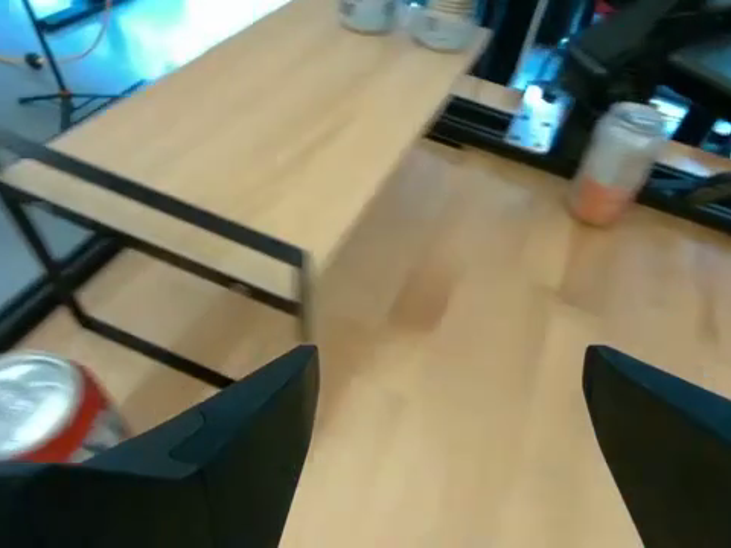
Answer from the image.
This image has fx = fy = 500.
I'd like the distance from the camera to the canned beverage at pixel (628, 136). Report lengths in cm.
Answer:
47.6 centimeters
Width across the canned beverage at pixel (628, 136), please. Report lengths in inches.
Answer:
2.5 inches
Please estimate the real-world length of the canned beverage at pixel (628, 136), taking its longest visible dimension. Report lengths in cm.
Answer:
12.9 centimeters
